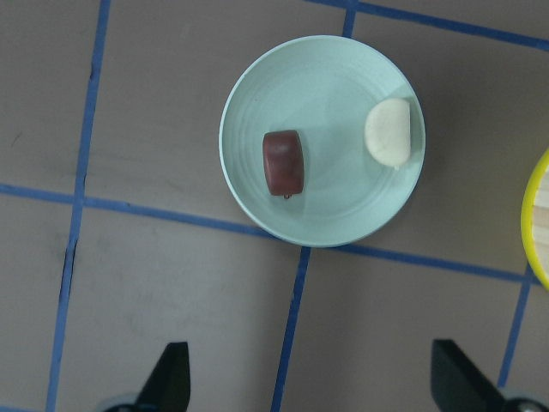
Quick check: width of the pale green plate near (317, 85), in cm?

20.4 cm

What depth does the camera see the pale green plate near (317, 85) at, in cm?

41.0 cm

